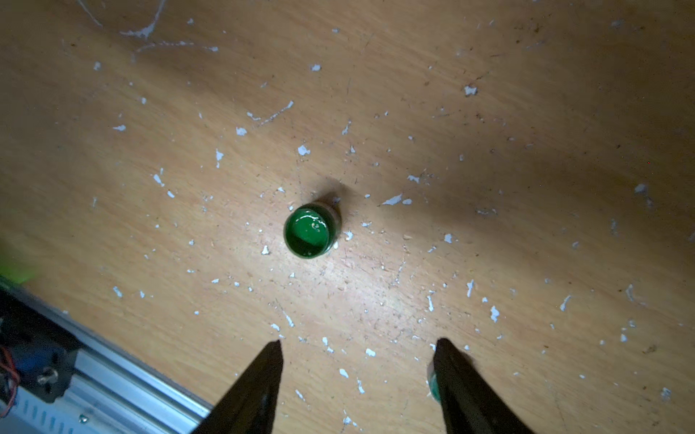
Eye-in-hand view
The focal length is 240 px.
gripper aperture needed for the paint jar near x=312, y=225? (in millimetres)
32 mm
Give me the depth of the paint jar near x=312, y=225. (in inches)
6.0 in
